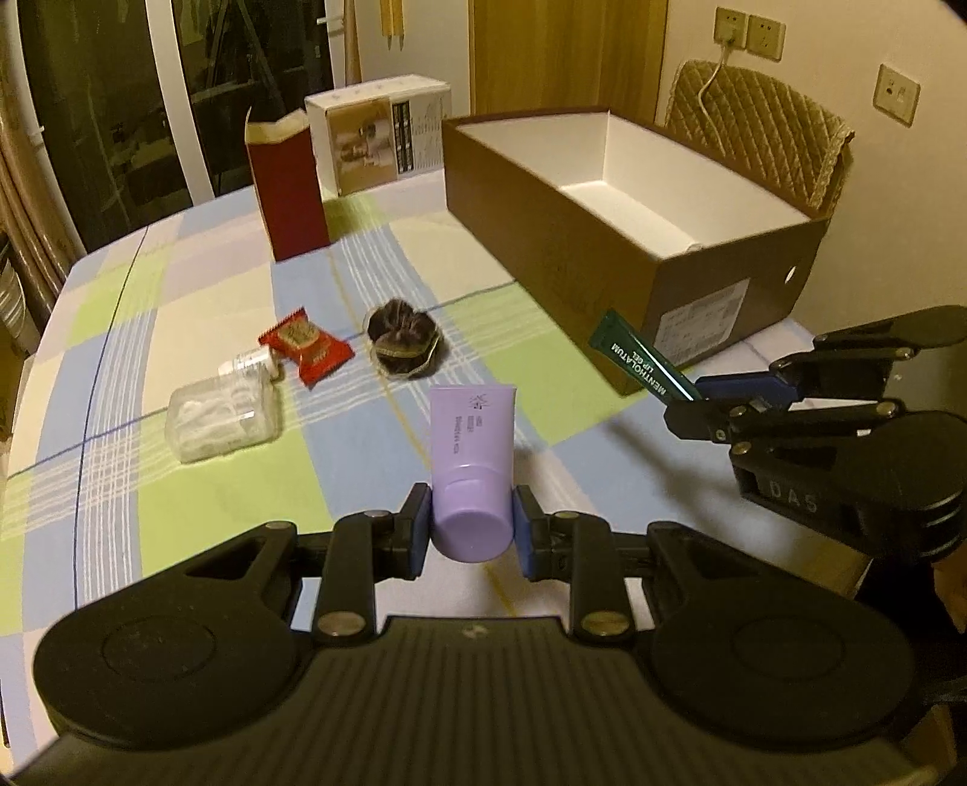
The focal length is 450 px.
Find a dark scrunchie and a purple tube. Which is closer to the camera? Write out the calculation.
Dark scrunchie: at (402, 339), depth ≈ 32.2 cm
Purple tube: at (473, 448), depth ≈ 15.5 cm
Depths: 15.5 < 32.2
Answer: purple tube
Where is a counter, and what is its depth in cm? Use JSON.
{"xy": [199, 502], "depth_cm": 26.3}
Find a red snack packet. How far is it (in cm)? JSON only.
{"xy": [305, 351], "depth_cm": 33.1}
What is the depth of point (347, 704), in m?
0.04
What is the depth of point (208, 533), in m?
0.25
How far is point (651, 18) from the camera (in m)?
0.70
